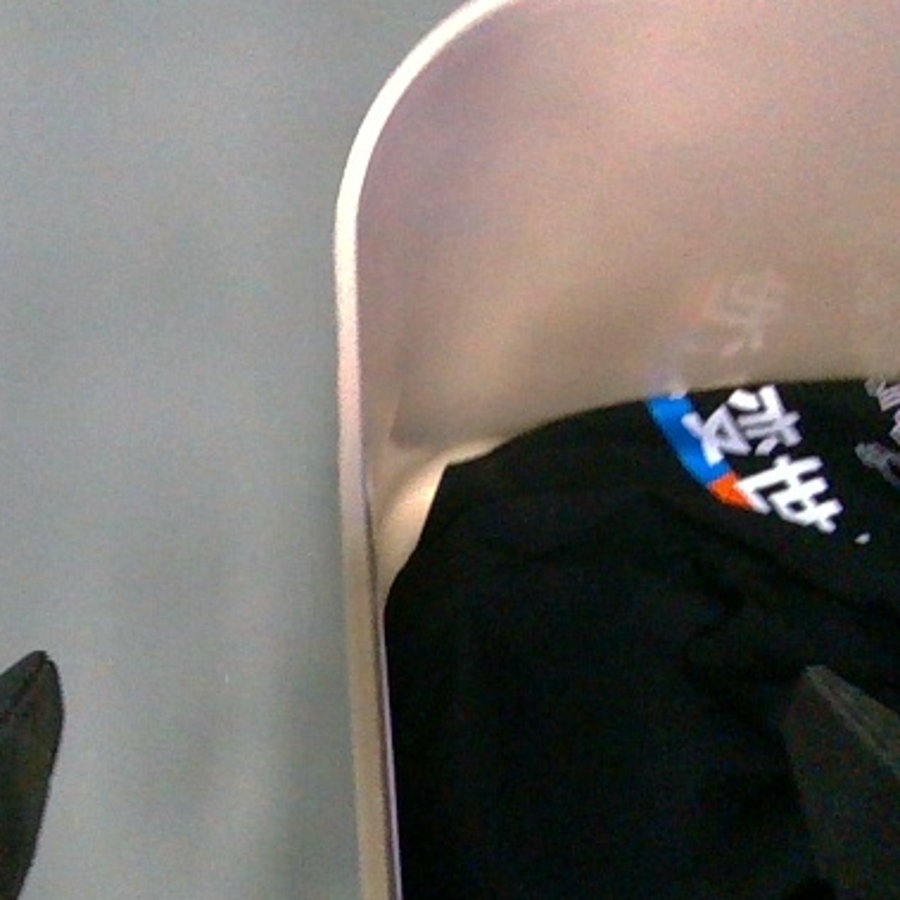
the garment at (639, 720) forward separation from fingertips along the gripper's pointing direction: 14.7cm
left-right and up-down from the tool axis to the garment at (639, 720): right by 8.8cm, down by 13.8cm
